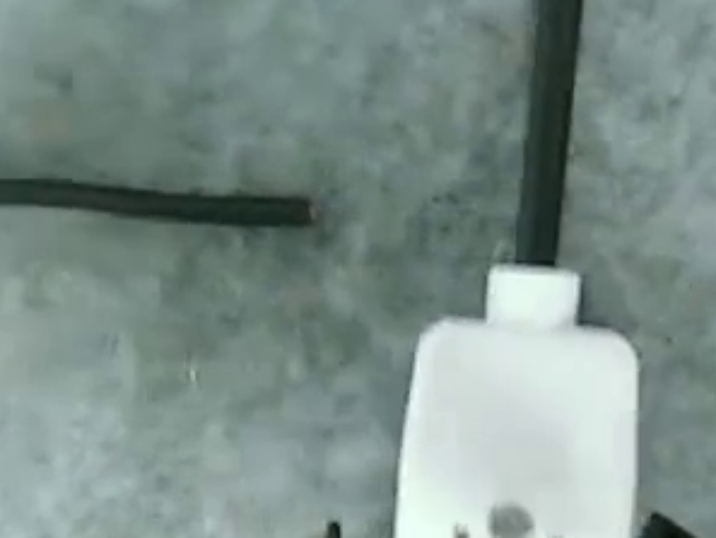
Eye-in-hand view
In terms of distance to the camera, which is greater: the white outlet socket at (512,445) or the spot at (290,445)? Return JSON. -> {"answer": "spot at (290,445)"}
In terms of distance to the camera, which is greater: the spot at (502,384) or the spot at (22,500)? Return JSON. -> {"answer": "spot at (22,500)"}
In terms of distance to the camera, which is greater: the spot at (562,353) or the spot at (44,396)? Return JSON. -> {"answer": "spot at (44,396)"}
